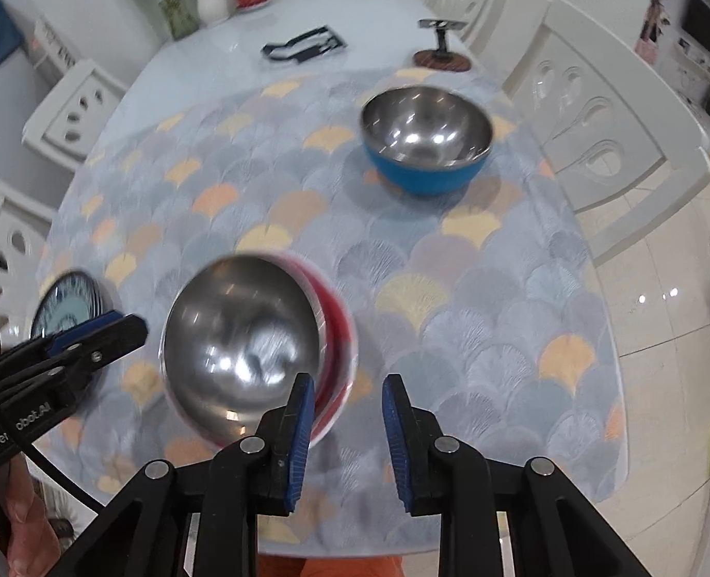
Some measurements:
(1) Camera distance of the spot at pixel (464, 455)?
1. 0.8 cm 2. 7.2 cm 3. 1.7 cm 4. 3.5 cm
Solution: 2.
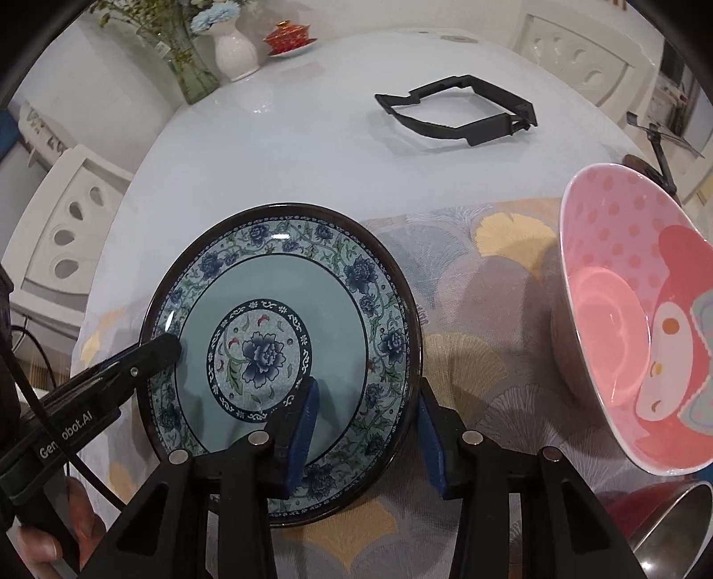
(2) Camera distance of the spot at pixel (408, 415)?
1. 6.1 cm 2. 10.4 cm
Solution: 2.
